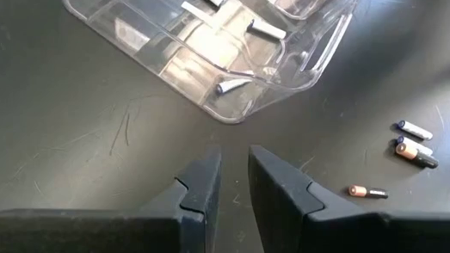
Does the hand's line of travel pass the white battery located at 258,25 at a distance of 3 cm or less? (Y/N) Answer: N
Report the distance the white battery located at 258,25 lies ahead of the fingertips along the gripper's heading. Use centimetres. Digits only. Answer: 24.1
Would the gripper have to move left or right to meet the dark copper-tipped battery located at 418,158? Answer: right
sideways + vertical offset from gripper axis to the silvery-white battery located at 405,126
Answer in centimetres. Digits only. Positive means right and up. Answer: 22.6, -7.4
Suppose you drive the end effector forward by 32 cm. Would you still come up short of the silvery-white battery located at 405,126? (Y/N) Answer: N
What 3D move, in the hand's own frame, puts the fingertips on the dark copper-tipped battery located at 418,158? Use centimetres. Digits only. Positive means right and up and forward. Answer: 22.9, -10.2, 18.1
